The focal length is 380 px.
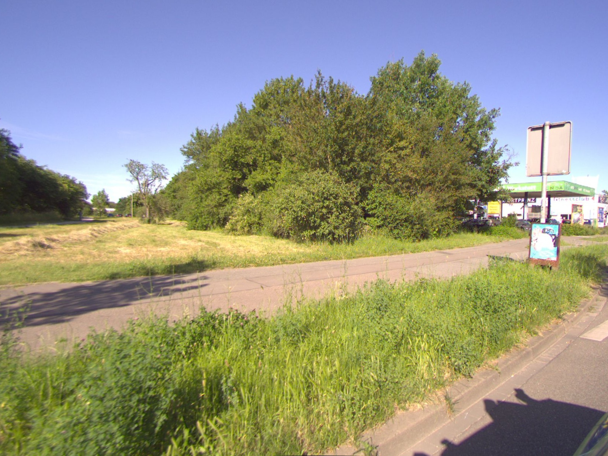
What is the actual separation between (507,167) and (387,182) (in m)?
12.3

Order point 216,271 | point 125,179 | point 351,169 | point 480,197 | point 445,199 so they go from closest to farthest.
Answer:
point 216,271 → point 351,169 → point 445,199 → point 480,197 → point 125,179

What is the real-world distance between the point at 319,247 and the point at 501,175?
1772cm

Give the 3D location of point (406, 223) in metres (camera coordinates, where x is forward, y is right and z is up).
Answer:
(17.49, 4.79, 0.21)

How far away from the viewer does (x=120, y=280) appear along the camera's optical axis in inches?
286

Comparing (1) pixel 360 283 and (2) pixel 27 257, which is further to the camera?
(2) pixel 27 257

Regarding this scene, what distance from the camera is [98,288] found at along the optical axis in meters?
6.61

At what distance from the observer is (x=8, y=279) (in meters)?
6.76

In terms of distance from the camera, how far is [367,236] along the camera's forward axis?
15.3m

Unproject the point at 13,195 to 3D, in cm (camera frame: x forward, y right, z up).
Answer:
(3861, -2882, 315)

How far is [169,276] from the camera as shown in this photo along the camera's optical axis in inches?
312

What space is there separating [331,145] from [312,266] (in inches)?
314

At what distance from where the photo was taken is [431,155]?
70.3 feet

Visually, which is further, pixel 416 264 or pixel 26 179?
pixel 26 179

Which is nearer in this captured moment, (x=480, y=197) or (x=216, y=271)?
(x=216, y=271)

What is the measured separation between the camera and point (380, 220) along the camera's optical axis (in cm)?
1735

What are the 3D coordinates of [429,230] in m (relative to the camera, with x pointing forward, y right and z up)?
(19.89, 6.73, -0.13)

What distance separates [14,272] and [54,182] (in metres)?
49.6

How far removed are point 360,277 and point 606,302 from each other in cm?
490

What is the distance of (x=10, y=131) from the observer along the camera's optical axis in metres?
39.2

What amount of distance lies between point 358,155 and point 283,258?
8.65 m

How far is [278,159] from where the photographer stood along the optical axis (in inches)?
973

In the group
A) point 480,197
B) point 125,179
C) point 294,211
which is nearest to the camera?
point 294,211
